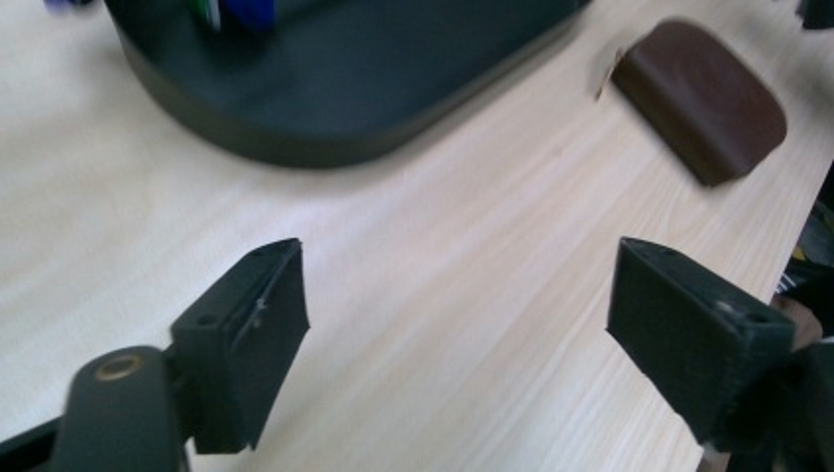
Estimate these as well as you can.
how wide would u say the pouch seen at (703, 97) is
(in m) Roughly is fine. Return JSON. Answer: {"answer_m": 0.10}
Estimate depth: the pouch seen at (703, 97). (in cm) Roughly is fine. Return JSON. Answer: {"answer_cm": 25}
